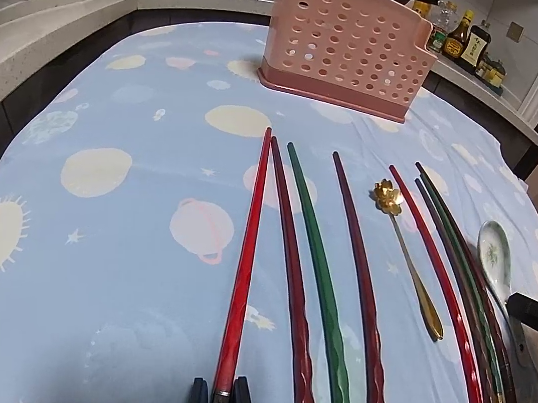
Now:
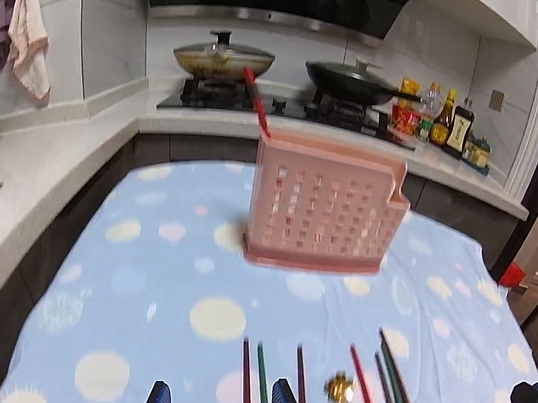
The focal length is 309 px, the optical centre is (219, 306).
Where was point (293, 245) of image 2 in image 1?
[316, 73]
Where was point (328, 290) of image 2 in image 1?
[356, 119]
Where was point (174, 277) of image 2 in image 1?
[185, 90]
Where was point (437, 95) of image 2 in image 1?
[453, 14]
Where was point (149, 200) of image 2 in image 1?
[153, 46]
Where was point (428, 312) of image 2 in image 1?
[459, 166]
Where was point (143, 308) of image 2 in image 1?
[149, 112]
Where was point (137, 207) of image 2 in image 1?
[140, 50]
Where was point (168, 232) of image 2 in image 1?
[177, 62]
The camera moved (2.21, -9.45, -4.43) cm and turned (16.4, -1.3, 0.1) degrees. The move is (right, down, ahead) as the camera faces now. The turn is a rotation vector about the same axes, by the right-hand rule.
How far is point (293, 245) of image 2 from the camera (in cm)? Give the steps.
Match in image 1: (316, 73)
Lens distortion: too large to triangulate
Depth ≈ 33.5 cm
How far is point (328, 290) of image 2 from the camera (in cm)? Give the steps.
Match in image 1: (356, 119)
Lens distortion: too large to triangulate
Depth ≈ 33.5 cm
